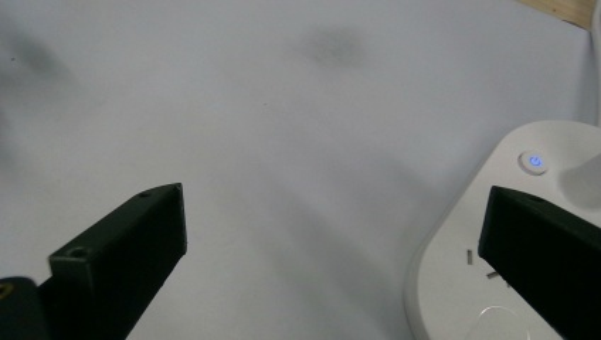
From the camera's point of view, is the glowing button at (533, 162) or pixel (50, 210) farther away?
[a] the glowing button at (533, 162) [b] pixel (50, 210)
b
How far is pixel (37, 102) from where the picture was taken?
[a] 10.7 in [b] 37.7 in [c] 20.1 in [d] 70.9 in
a
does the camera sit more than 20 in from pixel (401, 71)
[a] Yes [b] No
b
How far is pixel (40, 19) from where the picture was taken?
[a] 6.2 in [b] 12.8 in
b
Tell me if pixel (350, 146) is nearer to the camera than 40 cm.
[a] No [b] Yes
b
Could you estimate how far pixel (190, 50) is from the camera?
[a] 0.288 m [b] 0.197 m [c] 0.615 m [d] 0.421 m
a
